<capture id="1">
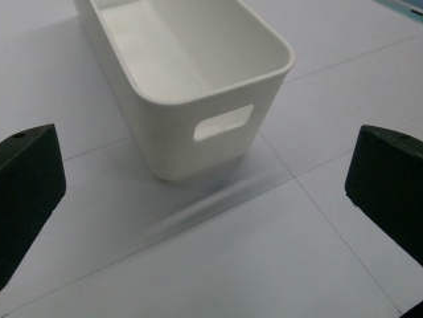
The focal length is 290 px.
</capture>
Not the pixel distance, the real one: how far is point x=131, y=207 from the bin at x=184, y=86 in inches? About 5.2 inches.
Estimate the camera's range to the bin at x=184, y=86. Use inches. About 10.9 inches.
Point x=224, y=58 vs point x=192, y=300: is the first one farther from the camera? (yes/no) Yes.
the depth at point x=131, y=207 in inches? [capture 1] About 8.1 inches.
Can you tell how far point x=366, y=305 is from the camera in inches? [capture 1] About 7.4 inches.
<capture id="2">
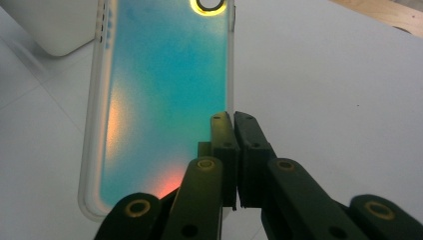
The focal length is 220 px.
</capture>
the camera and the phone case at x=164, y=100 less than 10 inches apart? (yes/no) Yes.
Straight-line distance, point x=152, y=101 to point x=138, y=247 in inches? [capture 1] About 4.1 inches.
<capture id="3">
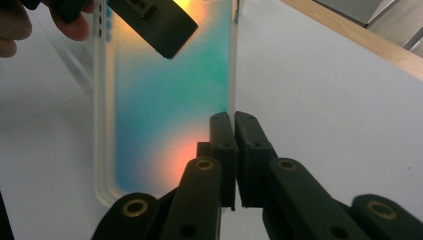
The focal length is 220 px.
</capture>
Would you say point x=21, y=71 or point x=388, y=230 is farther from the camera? Point x=21, y=71.
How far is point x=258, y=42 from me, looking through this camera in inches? About 13.8 inches.
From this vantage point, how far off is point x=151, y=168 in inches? About 4.8 inches.
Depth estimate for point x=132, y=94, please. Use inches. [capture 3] About 4.7 inches.
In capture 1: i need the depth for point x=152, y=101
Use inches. About 5.4 inches.
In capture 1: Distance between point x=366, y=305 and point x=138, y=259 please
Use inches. About 5.8 inches.
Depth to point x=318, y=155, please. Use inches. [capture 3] About 9.6 inches.
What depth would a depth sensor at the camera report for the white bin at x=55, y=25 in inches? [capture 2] About 10.3 inches.
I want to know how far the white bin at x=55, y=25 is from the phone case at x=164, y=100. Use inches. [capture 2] About 10.0 inches.
